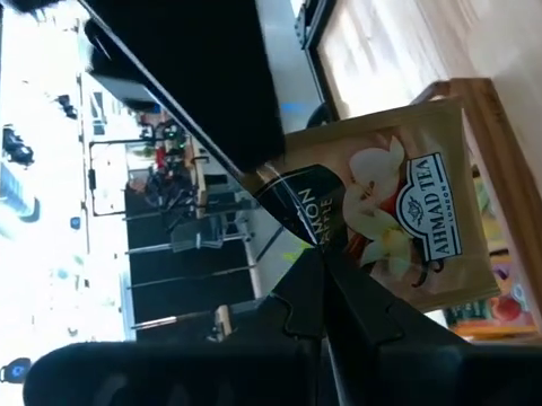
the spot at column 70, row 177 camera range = 4131 mm
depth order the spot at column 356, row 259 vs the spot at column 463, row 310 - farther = the spot at column 463, row 310
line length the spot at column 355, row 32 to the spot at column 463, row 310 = 442 mm
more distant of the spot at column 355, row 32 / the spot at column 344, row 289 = the spot at column 355, row 32
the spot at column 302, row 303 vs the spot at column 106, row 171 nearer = the spot at column 302, row 303
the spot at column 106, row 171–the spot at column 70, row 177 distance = 366 mm
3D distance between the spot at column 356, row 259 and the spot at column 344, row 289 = 27 mm
